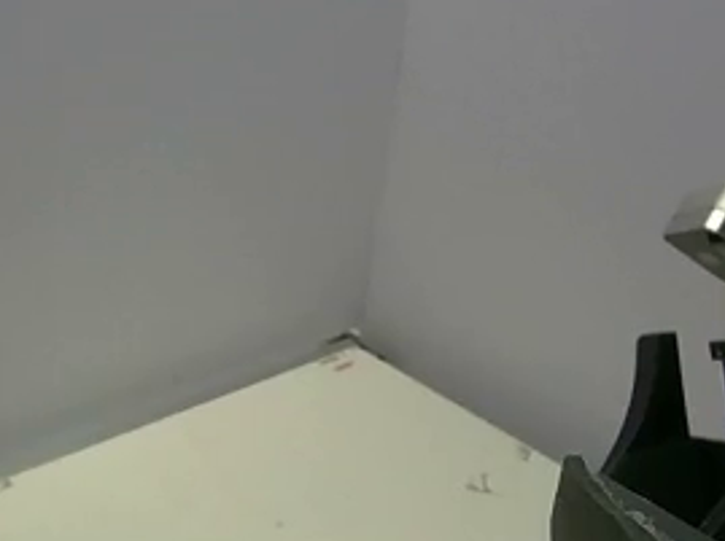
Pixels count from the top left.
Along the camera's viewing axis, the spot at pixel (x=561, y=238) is 103 cm out.
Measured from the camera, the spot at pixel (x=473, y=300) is 113 cm away.
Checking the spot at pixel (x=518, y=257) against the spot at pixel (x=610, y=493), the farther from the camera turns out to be the spot at pixel (x=518, y=257).
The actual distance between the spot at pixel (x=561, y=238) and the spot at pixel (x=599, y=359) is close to 12 cm.
